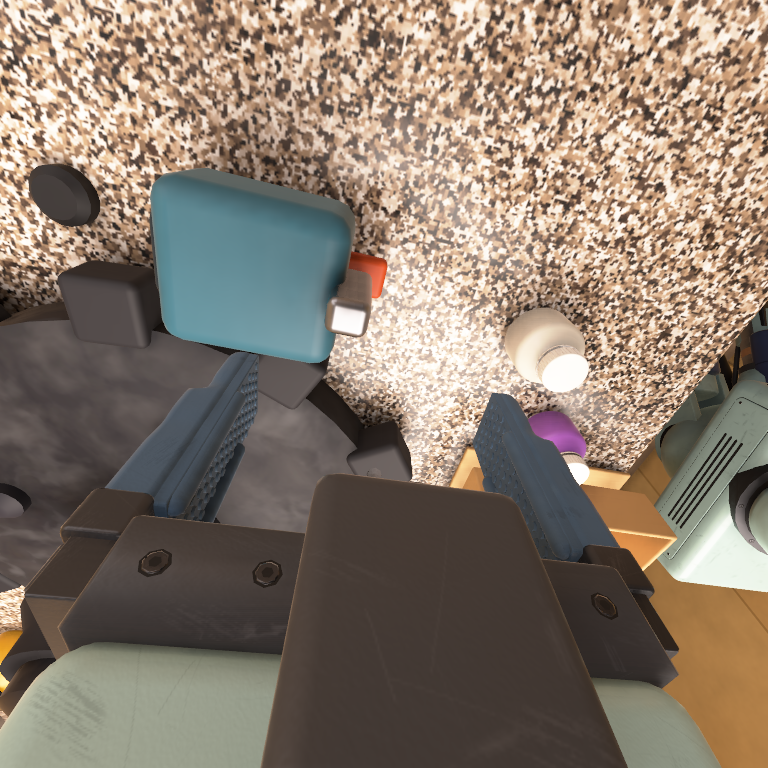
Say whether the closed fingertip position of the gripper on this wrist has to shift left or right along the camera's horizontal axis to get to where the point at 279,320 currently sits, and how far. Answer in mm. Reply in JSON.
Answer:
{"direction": "left", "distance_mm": 51}

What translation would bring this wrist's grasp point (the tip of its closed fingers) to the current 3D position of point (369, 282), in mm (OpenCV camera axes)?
(-4, -64, 51)

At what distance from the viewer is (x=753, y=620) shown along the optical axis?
1.140m

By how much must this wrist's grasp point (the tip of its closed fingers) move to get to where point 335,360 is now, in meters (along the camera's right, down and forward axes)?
(-0.037, -0.028, 0.161)

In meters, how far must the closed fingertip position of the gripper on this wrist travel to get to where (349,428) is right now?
0.171

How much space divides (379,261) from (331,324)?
0.252 ft

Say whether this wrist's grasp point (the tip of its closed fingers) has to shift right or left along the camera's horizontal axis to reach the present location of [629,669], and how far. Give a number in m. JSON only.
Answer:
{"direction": "right", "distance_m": 0.044}

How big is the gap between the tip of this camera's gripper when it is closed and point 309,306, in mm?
69

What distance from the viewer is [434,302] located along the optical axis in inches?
11.50

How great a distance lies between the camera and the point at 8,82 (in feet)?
0.707

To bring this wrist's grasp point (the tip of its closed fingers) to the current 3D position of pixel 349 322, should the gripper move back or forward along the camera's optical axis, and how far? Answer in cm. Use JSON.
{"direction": "forward", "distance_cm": 2.5}

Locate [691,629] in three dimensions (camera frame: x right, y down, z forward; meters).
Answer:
(1.075, 0.859, 1.310)

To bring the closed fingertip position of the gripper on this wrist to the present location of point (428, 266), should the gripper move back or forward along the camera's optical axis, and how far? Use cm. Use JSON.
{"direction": "forward", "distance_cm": 11.9}

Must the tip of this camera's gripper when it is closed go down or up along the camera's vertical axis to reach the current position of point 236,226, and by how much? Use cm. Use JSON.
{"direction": "up", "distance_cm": 8.0}

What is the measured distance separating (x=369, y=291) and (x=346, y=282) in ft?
0.043

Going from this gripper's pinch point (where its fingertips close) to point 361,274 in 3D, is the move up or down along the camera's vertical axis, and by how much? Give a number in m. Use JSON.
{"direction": "up", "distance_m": 0.070}

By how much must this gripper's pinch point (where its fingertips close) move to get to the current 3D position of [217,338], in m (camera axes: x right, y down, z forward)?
(-0.087, -0.032, 0.046)

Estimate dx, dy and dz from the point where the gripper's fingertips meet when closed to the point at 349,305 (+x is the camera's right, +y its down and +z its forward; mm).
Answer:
(-12, -45, 21)

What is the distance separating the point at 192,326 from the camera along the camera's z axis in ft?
0.655

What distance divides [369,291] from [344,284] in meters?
0.014
